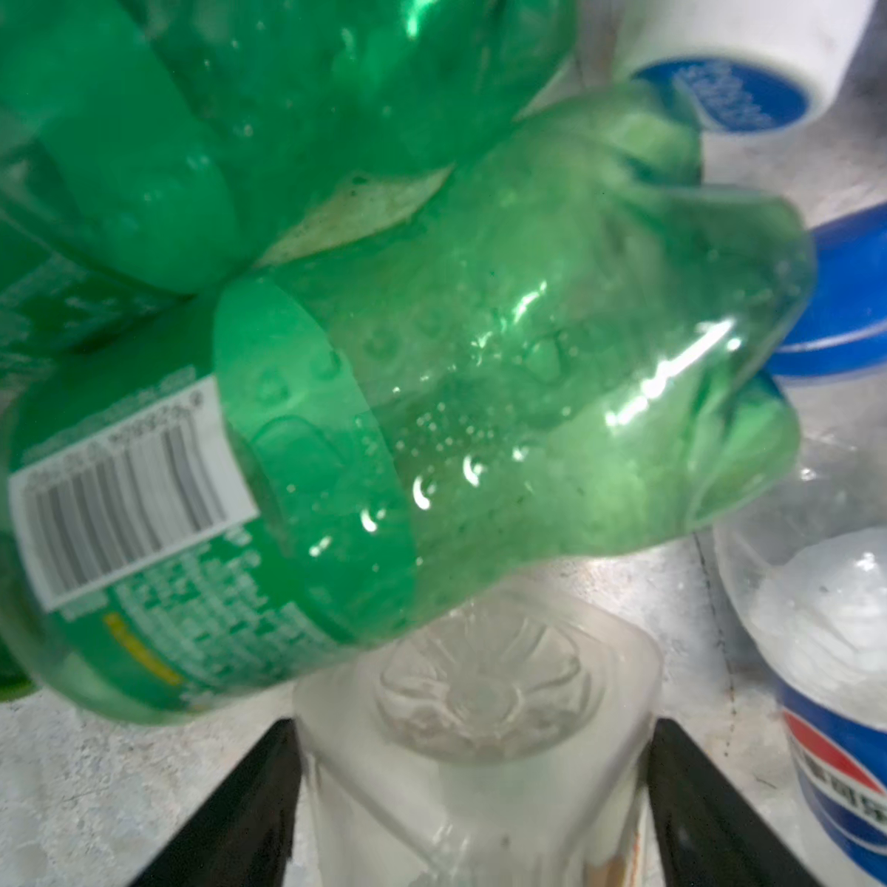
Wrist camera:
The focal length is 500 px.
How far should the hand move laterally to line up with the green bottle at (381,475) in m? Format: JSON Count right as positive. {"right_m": -0.010}
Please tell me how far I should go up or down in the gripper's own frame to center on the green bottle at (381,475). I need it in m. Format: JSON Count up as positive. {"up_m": 0.059}
